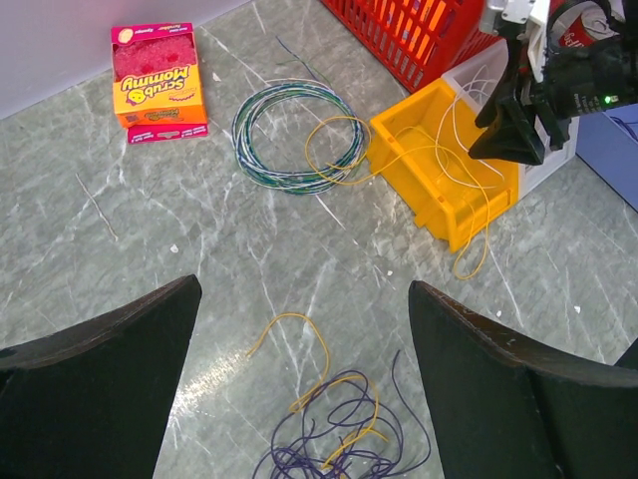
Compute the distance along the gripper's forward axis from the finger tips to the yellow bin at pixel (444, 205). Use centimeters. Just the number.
22.1
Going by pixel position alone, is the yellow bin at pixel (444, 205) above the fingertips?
Yep.
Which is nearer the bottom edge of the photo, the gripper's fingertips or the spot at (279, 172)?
The gripper's fingertips.
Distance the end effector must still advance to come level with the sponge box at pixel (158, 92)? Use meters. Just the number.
0.362
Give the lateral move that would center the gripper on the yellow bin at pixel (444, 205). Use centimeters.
right: 14.0
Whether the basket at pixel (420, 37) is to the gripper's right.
Yep.
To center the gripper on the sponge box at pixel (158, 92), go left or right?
left
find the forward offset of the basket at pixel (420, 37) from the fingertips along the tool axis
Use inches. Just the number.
16.3
